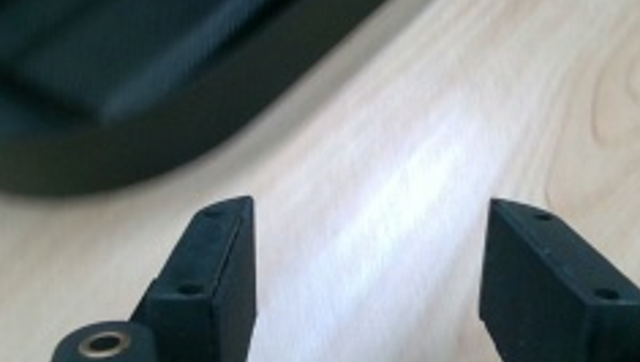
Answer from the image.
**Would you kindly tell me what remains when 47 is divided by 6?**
The remainder is 5.

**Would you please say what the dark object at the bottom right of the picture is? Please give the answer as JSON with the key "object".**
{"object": "gripper finger"}

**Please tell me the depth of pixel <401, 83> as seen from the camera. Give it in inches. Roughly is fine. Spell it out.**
Eight inches

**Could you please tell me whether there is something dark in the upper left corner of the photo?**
Yes, there is.

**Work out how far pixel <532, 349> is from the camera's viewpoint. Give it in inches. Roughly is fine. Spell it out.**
Three inches

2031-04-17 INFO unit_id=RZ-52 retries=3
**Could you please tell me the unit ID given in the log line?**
RZ-52

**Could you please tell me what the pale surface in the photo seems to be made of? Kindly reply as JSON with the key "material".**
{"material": "wood or wood-effect laminate"}

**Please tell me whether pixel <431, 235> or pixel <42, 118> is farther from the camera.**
Pixel <42, 118>

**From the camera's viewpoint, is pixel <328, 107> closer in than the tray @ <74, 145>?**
No

